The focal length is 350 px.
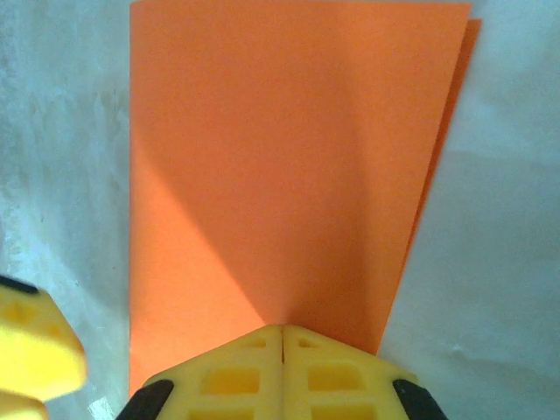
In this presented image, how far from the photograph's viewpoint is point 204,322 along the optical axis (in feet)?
0.386

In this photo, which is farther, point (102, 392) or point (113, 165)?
point (102, 392)

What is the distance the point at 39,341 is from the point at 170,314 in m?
0.042

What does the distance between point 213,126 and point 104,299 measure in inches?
4.53

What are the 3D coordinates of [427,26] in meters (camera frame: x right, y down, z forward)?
(0.028, -0.036, 0.065)

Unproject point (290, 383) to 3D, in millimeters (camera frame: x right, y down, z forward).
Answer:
(2, 31, 63)

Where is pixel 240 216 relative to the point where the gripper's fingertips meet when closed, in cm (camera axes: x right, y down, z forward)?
(-1.2, -3.5, 0.7)

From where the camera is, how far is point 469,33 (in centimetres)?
6.1

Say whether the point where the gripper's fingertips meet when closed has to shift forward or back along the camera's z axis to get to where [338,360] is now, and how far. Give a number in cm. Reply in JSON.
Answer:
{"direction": "back", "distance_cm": 2.2}

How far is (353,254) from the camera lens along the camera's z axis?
0.080m

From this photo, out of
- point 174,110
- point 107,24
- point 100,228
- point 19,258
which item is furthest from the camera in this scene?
point 19,258

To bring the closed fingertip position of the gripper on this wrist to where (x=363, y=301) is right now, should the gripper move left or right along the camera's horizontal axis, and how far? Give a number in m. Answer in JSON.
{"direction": "right", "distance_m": 0.019}

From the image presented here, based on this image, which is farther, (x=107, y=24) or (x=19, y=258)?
(x=19, y=258)

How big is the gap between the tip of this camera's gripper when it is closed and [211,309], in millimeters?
32

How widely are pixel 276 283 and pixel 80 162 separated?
0.132 meters

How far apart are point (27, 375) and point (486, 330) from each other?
0.453 ft

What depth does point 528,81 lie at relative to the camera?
2.21 inches

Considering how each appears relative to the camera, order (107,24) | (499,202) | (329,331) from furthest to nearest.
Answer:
1. (107,24)
2. (329,331)
3. (499,202)

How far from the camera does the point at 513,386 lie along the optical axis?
6.2 cm

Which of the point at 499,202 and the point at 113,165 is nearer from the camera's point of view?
the point at 499,202

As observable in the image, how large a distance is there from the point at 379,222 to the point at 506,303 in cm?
2.7

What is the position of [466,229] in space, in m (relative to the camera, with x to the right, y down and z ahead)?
(0.035, 0.003, 0.064)

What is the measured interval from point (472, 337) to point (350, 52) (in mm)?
64

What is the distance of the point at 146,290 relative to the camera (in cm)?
14.0

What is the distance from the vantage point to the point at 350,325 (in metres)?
0.082

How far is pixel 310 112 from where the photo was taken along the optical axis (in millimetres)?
82

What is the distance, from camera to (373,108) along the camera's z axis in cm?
7.3
